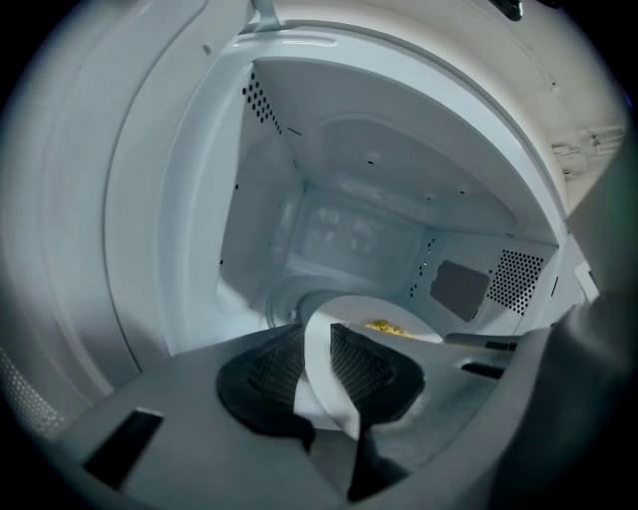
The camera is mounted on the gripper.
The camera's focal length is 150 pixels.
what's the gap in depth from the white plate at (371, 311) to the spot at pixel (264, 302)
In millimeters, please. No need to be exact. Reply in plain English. The range offset of the spot at pixel (264, 302) beyond the white plate at (371, 311) is 29 millimetres.
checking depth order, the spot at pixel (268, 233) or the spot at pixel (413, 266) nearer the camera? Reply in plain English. Of the spot at pixel (268, 233) and the spot at pixel (413, 266), nearest the camera position is the spot at pixel (268, 233).
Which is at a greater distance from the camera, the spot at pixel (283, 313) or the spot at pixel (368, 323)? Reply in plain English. Seen from the camera, of the spot at pixel (283, 313) and the spot at pixel (368, 323) the further one is the spot at pixel (283, 313).
